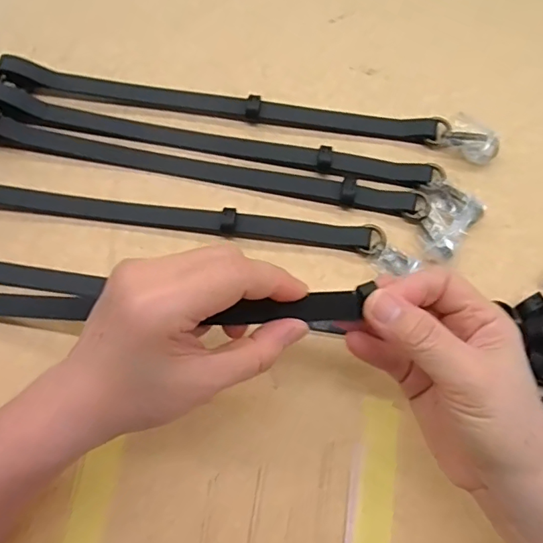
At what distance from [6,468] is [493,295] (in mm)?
315

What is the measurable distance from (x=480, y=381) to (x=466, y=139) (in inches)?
8.32

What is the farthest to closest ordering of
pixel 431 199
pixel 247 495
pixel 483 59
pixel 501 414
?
pixel 483 59, pixel 431 199, pixel 247 495, pixel 501 414

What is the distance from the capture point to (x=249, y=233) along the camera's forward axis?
0.367m

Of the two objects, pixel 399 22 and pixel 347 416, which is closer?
pixel 347 416

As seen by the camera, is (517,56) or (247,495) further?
(517,56)

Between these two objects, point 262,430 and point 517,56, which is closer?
point 262,430

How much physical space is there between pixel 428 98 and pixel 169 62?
210mm

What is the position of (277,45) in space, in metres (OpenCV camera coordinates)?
(0.005, -0.184, 0.413)

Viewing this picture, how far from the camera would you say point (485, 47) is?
1.336 feet

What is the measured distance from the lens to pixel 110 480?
31.2 centimetres

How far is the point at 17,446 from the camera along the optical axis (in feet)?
0.794

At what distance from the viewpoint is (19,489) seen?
24.9 centimetres

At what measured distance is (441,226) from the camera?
1.145 feet

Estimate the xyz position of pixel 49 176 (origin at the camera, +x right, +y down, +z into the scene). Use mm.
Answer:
(-165, -70, 379)

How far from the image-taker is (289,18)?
0.416 metres

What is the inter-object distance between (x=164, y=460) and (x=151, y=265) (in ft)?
0.481

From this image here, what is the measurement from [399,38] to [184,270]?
0.302 metres

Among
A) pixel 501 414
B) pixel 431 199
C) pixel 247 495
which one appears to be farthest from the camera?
pixel 431 199

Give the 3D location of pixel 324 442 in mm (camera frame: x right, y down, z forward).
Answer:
(34, 110, 321)

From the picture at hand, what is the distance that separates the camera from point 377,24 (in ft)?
1.371

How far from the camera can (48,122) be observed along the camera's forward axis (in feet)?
1.266

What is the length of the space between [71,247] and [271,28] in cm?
23.7
